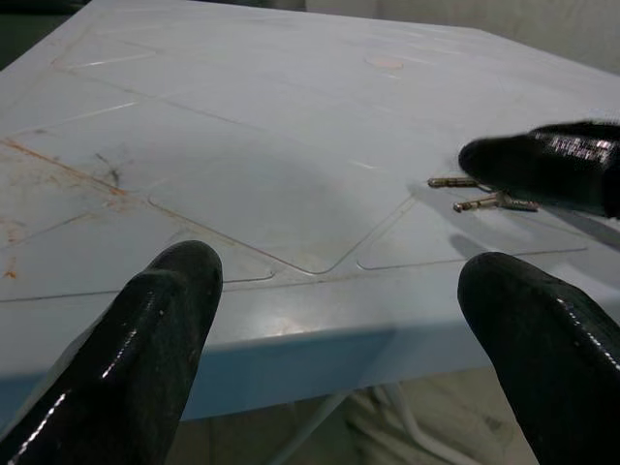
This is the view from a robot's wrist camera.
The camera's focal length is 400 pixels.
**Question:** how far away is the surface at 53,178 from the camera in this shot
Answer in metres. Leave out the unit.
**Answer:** 0.202

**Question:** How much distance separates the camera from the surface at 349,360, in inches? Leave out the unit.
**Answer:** 5.9

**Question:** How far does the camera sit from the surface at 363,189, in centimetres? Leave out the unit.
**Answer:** 22.9

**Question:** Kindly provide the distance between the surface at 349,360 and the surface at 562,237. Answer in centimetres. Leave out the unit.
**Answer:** 14.1

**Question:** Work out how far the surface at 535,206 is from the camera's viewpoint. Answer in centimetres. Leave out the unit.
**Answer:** 23.3

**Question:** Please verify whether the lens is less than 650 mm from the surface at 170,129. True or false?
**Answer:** True.

